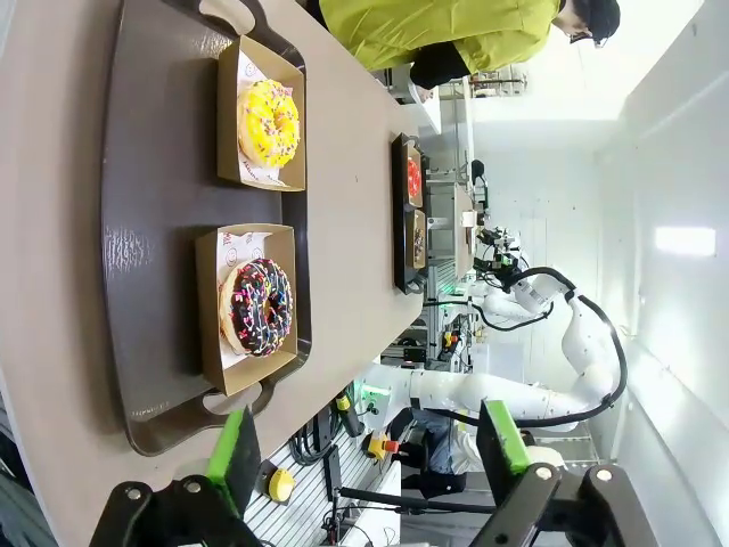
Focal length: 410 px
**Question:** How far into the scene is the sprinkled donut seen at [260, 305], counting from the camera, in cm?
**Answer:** Approx. 36.9 cm.

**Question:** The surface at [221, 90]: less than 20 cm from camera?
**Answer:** No.

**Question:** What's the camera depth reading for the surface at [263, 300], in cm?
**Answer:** Approx. 37.4 cm.

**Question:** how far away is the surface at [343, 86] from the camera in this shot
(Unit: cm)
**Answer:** Approx. 65.0 cm.

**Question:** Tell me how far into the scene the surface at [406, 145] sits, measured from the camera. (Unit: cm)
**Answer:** Approx. 92.7 cm.

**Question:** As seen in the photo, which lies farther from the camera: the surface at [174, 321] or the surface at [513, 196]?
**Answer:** The surface at [513, 196].

